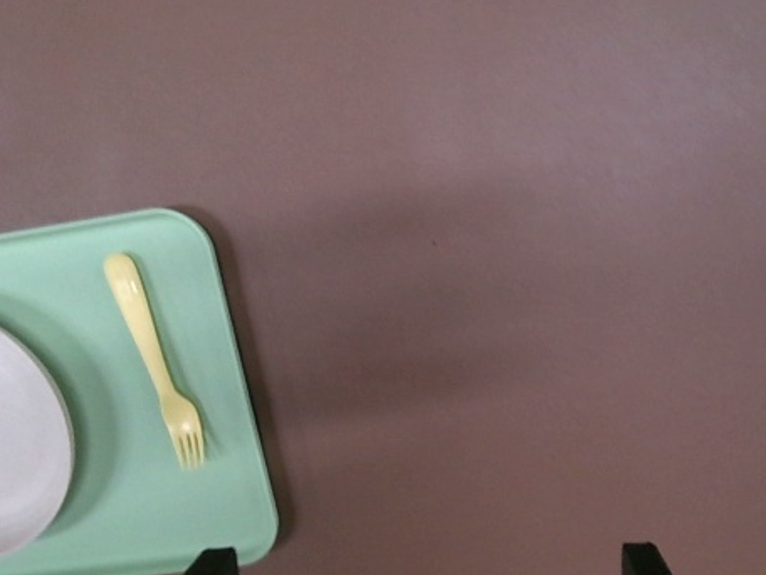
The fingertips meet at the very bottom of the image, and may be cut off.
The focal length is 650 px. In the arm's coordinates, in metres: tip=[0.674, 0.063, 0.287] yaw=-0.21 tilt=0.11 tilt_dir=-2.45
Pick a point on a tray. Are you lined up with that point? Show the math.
Tray: pixel (136, 516)
Spot straight below the gripper: (484, 318)
Error right in the image ~ -0.264 m
Error up in the image ~ -0.153 m
Image right, in the arm's axes = (cos(yaw), sin(yaw)) = (cos(-0.21), sin(-0.21)) = (0.978, -0.208)
Image up, in the arm's axes = (-sin(yaw), cos(yaw)) = (0.208, 0.978)
Move = error right * image right + error up * image up = -0.264 * (0.978, -0.208) + (-0.153) * (0.208, 0.978) = (-0.290, -0.095) m
Target = tip + move = (0.674, 0.063) + (-0.290, -0.095) = (0.384, -0.032) m
Length of the move = sqrt((-0.290)**2 + (-0.095)**2) = 0.305 m
Lined up (within 0.02 m)? 0.305 >= 0.02, so no
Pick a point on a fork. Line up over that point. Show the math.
Fork: pixel (177, 411)
Spot straight below the gripper: (484, 318)
Error right in the image ~ -0.222 m
Error up in the image ~ -0.068 m
Image right, in the arm's axes = (cos(yaw), sin(yaw)) = (cos(-0.21), sin(-0.21)) = (0.978, -0.208)
Image up, in the arm's axes = (-sin(yaw), cos(yaw)) = (0.208, 0.978)
Move = error right * image right + error up * image up = -0.222 * (0.978, -0.208) + (-0.068) * (0.208, 0.978) = (-0.231, -0.020) m
Target = tip + move = (0.674, 0.063) + (-0.231, -0.020) = (0.443, 0.043) m
Length of the move = sqrt((-0.231)**2 + (-0.020)**2) = 0.232 m
Lined up before the move (within 0.02 m)? 0.232 >= 0.02, so no
